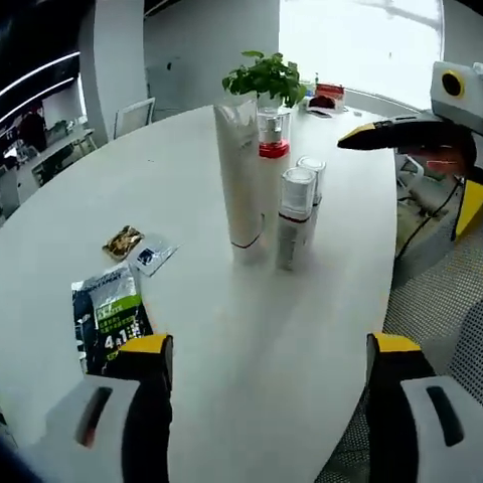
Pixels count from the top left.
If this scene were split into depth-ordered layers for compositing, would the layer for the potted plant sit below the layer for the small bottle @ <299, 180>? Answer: yes
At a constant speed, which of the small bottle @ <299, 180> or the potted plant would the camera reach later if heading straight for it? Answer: the potted plant
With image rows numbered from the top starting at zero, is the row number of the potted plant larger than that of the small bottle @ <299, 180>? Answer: no
